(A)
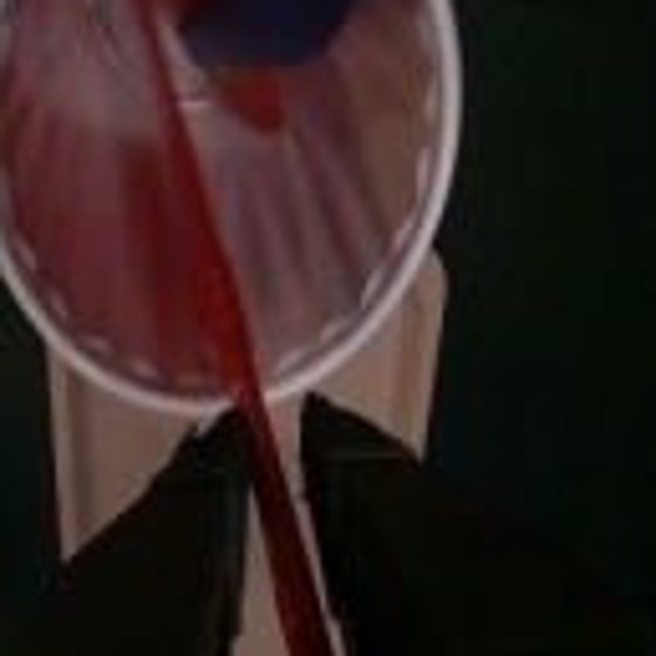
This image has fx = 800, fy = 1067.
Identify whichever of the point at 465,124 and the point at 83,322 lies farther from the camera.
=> The point at 465,124.
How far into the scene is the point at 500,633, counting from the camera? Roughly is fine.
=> 77 mm.
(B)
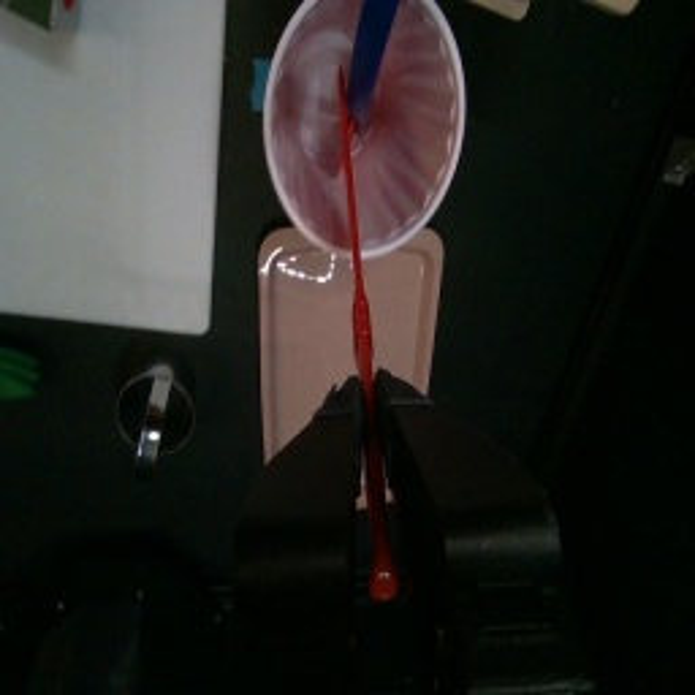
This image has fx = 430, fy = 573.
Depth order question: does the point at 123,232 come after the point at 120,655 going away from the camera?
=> No.
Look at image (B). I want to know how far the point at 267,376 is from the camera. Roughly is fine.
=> 385 mm.
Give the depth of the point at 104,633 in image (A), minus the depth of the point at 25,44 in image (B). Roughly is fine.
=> -196 mm.
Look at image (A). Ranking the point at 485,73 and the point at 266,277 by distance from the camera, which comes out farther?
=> The point at 485,73.
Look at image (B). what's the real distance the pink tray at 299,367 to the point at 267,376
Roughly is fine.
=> 31 mm.
